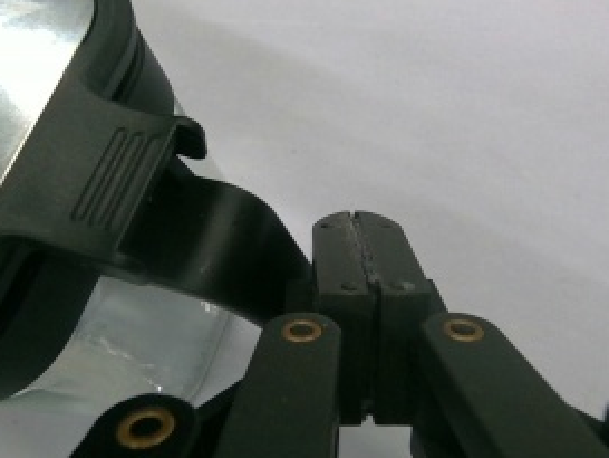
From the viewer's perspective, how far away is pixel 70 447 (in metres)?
0.140

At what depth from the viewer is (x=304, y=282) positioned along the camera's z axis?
0.292 feet

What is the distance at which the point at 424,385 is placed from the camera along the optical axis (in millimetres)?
72

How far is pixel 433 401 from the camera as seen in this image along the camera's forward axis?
0.069 metres

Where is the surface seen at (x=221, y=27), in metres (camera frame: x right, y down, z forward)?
(-0.034, -0.082, 0.199)

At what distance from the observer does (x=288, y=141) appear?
6.70 inches

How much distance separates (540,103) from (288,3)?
107 mm

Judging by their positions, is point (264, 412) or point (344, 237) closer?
point (264, 412)

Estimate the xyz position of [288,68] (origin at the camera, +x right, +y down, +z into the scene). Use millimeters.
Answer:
(-6, -61, 184)

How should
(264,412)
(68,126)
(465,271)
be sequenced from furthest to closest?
(465,271) > (68,126) > (264,412)

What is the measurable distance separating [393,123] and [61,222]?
4.63 inches

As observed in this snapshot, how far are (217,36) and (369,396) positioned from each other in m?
0.165

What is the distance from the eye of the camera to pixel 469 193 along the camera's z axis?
149 mm

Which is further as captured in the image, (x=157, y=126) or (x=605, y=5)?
(x=605, y=5)

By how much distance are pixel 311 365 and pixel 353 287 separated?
0.062 feet

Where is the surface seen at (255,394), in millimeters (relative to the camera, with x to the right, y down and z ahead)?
(-6, 20, 58)

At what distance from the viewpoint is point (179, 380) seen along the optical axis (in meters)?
0.135

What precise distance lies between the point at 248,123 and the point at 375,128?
1.82 inches

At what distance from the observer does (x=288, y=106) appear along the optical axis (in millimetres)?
177

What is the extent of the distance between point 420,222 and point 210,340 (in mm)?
72

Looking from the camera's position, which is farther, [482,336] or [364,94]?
[364,94]

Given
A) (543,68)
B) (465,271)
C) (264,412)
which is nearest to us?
(264,412)

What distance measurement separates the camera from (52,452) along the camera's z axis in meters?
0.140
